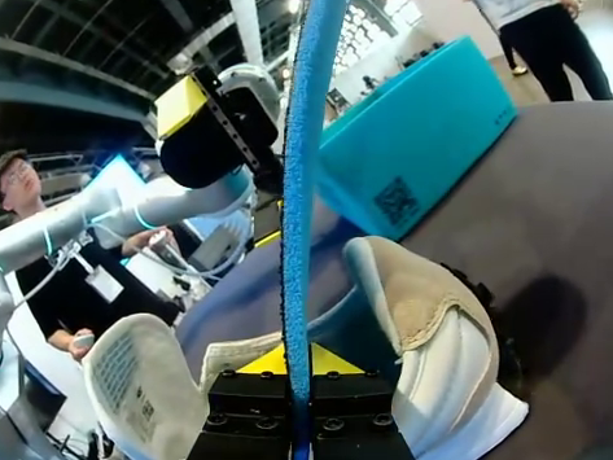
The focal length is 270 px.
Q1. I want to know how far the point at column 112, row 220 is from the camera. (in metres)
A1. around 0.547 metres

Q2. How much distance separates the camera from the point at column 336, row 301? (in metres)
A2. around 0.310 metres

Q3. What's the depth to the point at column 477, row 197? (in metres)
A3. around 0.253 metres

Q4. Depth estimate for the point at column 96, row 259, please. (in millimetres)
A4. around 724 millimetres

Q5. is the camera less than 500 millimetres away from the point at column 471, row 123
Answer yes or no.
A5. yes

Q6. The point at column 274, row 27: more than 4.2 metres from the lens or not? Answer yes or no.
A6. yes

